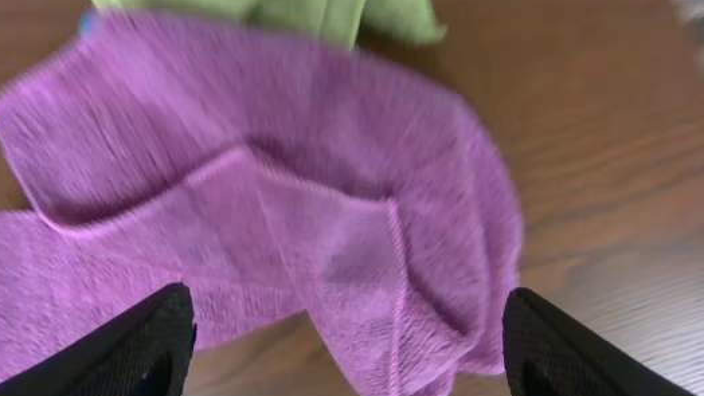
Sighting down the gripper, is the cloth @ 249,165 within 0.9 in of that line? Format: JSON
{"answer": false}

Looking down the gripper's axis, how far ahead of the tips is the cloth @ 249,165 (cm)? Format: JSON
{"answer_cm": 11.9}

